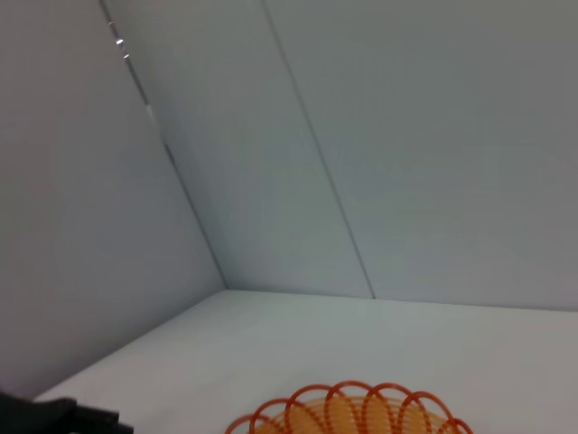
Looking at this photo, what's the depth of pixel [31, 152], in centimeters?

90.9cm

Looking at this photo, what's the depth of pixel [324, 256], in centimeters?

78.5cm

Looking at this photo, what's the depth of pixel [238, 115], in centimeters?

79.8cm

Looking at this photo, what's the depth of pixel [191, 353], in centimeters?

80.8cm

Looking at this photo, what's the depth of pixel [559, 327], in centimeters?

50.9cm

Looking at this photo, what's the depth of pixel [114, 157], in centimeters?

98.7cm

